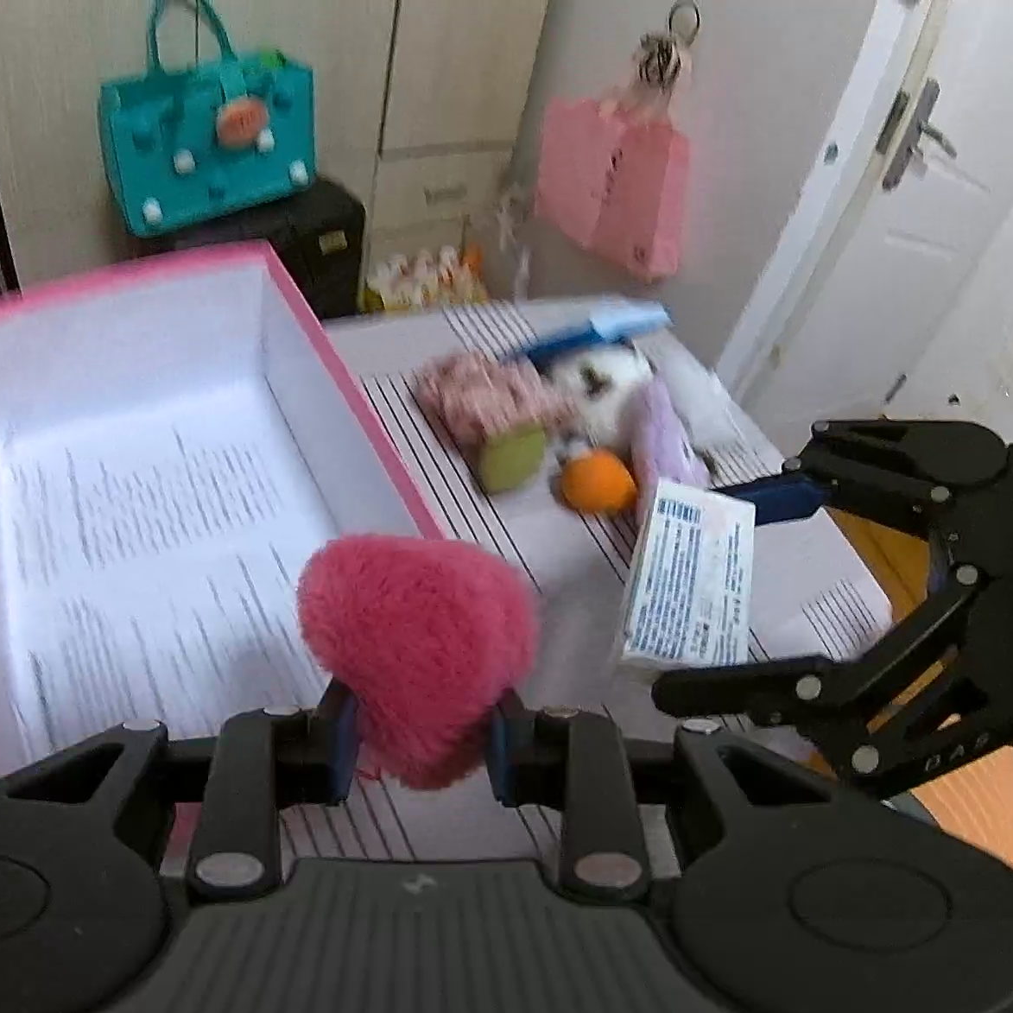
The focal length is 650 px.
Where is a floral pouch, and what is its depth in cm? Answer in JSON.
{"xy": [477, 399], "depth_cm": 39.5}
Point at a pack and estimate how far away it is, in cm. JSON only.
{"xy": [691, 581], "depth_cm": 19.4}
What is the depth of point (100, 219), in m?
0.873
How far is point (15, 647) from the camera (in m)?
0.290
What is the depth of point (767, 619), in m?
0.386
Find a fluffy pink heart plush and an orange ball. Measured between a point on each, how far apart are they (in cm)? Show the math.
Fluffy pink heart plush: pixel (417, 645), depth ≈ 12.7 cm
Orange ball: pixel (599, 485), depth ≈ 39.2 cm
Offset in the image plane ≈ 12.6 cm
Depth offset = 39.2 - 12.7 = 26.5 cm
Distance = sqrt(offset in the image plane^2 + depth offset^2) = sqrt(12.6^2 + 26.5^2) = 29.3 cm
